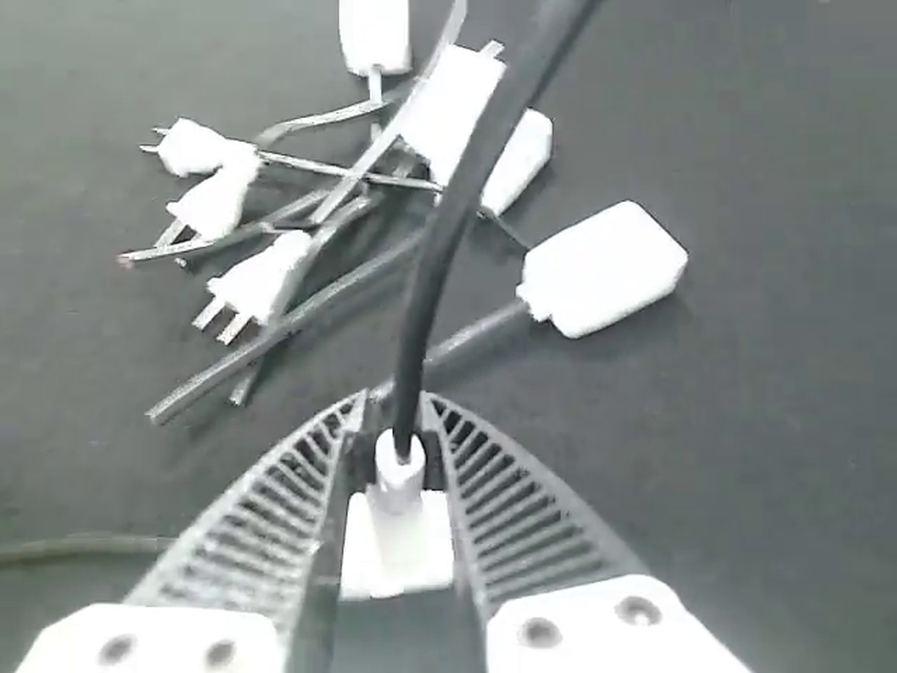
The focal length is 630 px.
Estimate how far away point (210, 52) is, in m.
0.326
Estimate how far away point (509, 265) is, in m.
0.242
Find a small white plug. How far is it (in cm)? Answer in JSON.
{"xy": [191, 147], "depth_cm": 27.2}
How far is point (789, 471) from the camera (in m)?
0.194
